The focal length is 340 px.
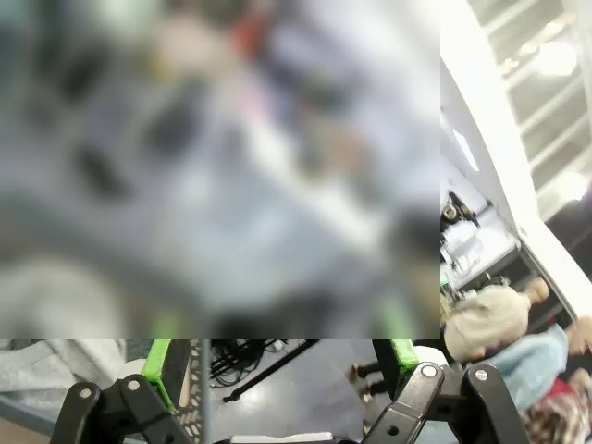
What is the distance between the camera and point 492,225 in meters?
6.54

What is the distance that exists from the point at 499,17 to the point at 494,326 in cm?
408.7

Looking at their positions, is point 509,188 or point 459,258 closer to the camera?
point 509,188

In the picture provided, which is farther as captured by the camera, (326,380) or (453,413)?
(326,380)

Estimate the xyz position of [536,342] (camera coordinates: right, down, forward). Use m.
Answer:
(1.139, 0.533, 1.233)

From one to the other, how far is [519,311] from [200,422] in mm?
2617

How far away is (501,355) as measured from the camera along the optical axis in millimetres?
1375

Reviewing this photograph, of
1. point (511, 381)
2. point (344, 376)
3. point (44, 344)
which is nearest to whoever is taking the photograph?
point (44, 344)

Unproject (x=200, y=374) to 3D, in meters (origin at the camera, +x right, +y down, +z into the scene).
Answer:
(-0.111, 0.168, 0.358)

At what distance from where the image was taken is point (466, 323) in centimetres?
226.6

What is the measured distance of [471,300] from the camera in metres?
2.41

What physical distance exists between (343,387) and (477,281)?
16.601 feet

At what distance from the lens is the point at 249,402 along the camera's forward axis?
5.337 ft

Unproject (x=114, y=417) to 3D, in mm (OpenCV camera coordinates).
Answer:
(-56, 58, 81)

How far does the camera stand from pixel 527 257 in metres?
5.84

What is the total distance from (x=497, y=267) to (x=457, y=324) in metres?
4.89

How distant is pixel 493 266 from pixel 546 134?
9.828ft

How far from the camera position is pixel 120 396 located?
0.09m

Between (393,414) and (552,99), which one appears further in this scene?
(552,99)

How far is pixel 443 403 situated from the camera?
0.09m

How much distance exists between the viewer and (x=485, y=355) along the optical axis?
2106 millimetres

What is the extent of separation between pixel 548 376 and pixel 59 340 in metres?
1.72

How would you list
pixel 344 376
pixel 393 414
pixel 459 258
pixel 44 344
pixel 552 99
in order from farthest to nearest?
pixel 459 258
pixel 552 99
pixel 344 376
pixel 44 344
pixel 393 414
